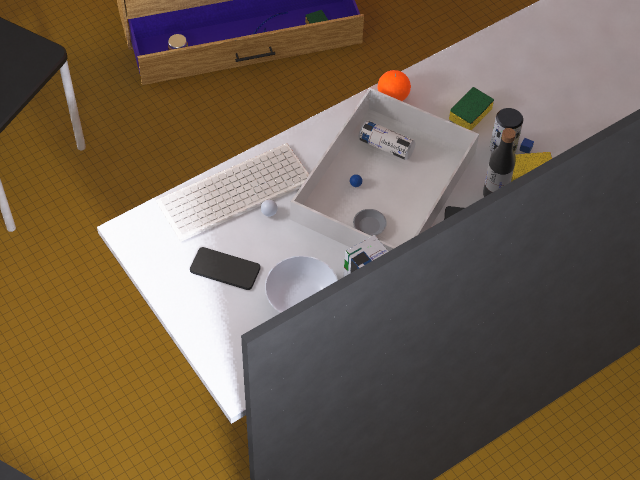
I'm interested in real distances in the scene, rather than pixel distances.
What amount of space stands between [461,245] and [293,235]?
1.954ft

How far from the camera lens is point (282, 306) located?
9.278ft

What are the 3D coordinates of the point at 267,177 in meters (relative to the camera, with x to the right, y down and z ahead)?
(-0.127, -0.151, 3.021)

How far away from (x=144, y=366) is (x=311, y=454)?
1.04 m

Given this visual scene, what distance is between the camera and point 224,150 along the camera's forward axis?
4.17 m

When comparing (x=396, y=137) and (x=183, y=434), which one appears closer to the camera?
(x=396, y=137)

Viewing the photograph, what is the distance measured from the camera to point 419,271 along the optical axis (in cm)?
243.3

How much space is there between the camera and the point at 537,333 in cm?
313.5

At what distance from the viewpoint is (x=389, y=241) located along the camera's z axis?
2942mm

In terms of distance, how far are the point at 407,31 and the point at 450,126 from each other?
1509 mm

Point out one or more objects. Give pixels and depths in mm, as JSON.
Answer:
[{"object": "can", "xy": [387, 140], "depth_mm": 3049}, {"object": "bottle", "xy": [501, 163], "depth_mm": 2892}]

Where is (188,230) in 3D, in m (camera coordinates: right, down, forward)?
(-0.308, -0.022, 2.934)

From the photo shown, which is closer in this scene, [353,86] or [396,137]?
[396,137]

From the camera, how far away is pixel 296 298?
9.343 feet

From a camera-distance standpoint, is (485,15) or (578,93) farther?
(485,15)

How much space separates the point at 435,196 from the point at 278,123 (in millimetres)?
1328

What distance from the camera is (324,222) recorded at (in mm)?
2907

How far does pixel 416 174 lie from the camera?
305.3 cm
